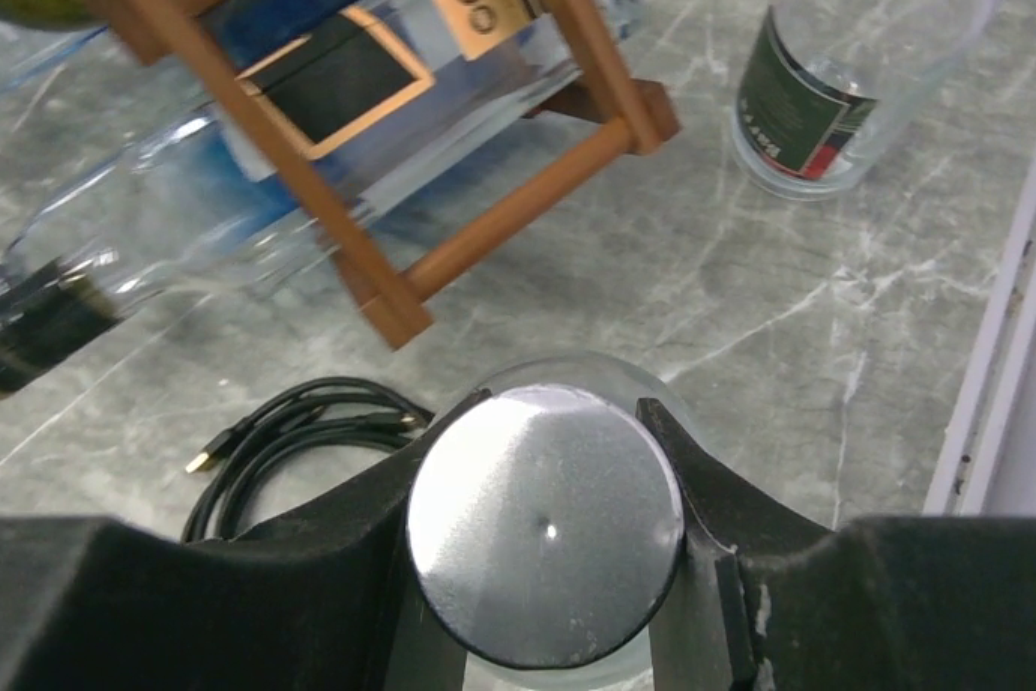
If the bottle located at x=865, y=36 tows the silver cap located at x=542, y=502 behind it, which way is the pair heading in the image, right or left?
Right.

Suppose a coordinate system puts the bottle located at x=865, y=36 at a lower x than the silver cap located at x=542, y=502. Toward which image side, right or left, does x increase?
Left.

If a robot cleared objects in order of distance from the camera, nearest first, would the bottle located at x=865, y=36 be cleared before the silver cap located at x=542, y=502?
No.

